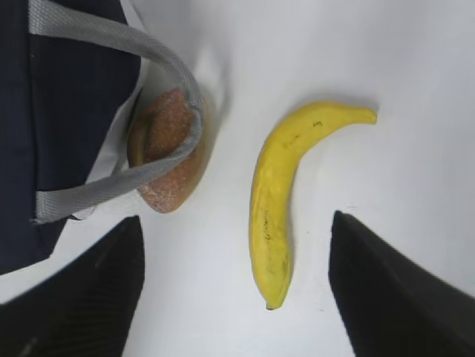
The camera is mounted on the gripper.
Q: Tell me the along-axis distance from the gripper's tips to the bread at x=177, y=184.
A: Around 0.19 m
Q: what's the forward distance to the grey strap at x=112, y=182 from the fingertips along the gripper's axis
A: Around 0.13 m
Q: Forward gap along the gripper's axis between gripper tips and the banana at x=278, y=201?
A: Around 0.18 m
Q: Could you tell me how far to the left or right the bread at x=177, y=184 is from the fingers?
A: Left 0.05 m
